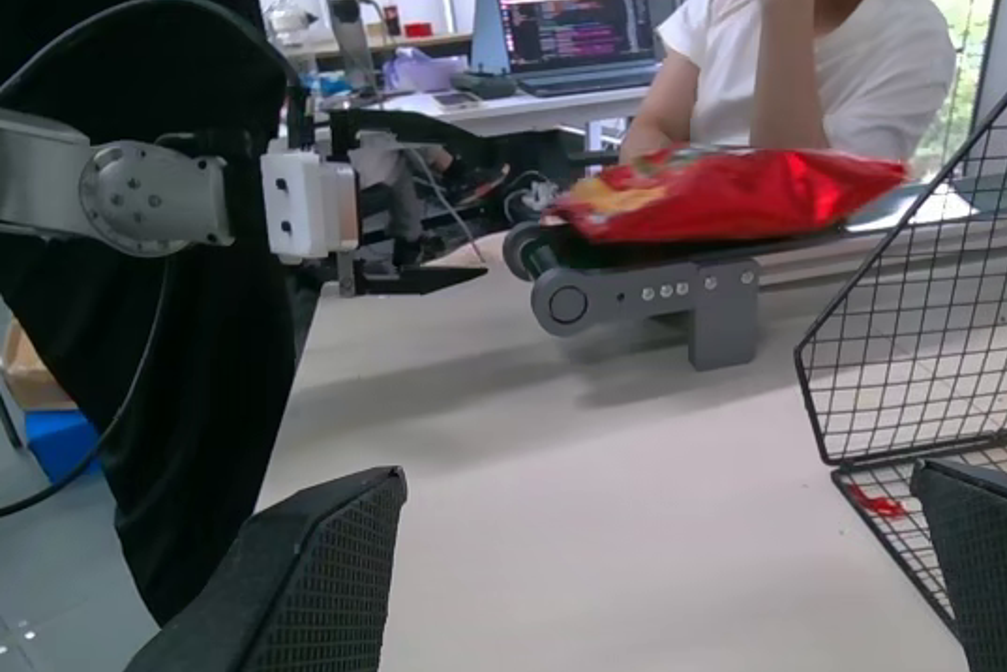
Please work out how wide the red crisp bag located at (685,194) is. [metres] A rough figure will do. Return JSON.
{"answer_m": 0.06}
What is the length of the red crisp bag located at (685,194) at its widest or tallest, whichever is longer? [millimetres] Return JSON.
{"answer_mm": 199}
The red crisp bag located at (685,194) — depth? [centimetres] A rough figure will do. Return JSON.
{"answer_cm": 43}
